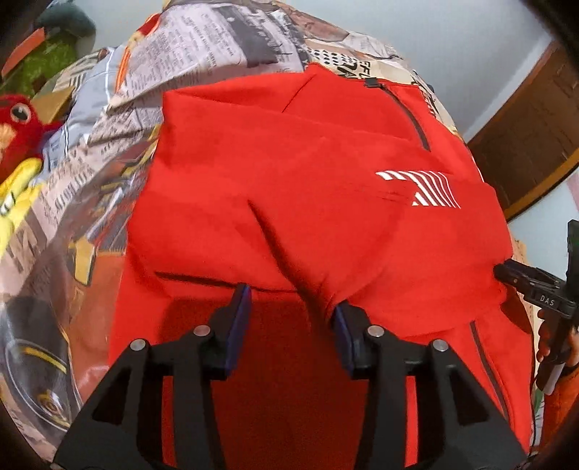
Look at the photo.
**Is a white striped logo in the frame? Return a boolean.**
true

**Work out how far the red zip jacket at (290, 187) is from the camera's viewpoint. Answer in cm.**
~15.5 centimetres

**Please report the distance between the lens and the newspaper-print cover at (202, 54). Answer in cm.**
~20.2 centimetres

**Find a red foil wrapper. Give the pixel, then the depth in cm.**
not visible

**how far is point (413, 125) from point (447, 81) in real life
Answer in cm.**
~157.5 centimetres

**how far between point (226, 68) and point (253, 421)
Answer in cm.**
~35.8 centimetres

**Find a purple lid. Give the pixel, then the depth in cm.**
not in view

